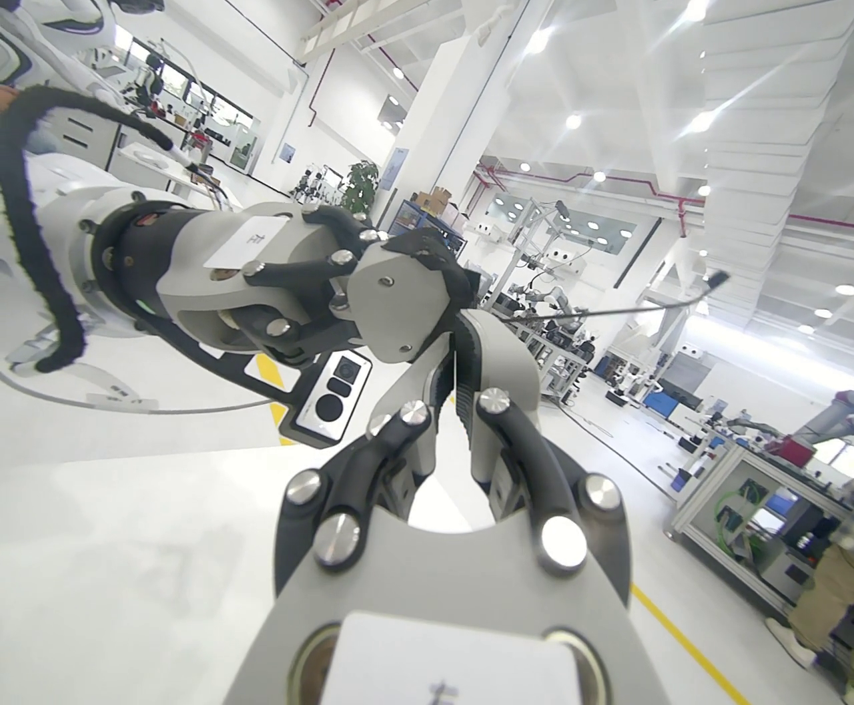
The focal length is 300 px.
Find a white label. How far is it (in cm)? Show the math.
Pixel: (387, 659)
Endpoints: (333, 658), (573, 658)
Size in the image = 573 - 333 = 240 px
Actual size ≈ 3.4 cm
Distance = focal length × actual size / size in the image = 300 × 3.4 / 240 = 4.2 cm
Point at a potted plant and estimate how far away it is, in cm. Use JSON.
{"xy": [363, 177], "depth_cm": 486.2}
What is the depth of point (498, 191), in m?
7.409
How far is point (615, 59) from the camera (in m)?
4.251
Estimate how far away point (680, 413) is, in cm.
635.7
